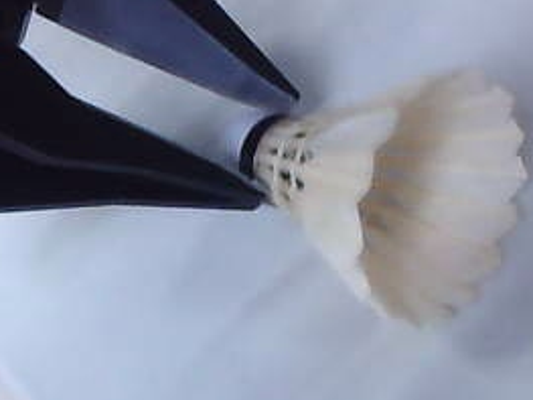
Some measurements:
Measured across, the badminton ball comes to 59 mm.
